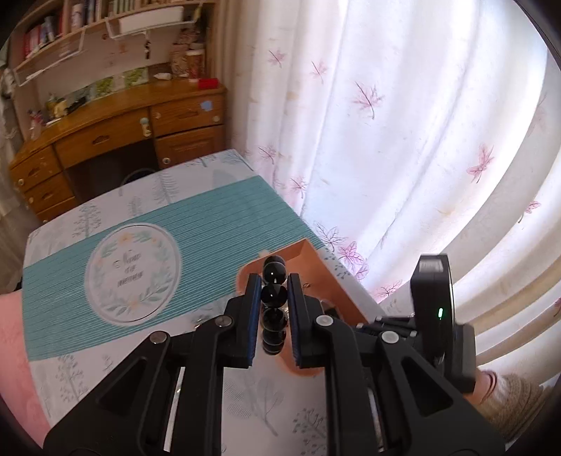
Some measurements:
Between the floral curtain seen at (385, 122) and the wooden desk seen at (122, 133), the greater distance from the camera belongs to the wooden desk.
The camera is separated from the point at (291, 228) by 40.9 centimeters.
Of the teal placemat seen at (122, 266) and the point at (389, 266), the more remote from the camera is the point at (389, 266).
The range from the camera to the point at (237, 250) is 36.1 centimeters.
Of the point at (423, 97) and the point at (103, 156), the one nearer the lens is the point at (423, 97).
